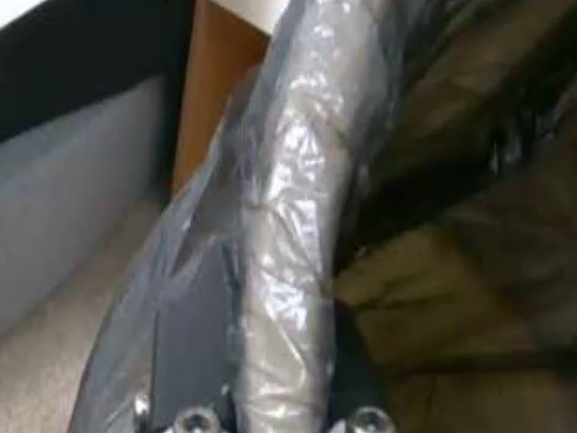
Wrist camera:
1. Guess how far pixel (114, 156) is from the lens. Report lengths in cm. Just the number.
72
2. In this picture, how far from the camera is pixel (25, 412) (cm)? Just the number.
58
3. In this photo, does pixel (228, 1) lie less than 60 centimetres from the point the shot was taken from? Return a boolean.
false
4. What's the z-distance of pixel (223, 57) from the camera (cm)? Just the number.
79
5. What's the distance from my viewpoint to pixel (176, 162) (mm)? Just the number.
835
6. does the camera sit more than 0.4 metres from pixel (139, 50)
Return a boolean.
true
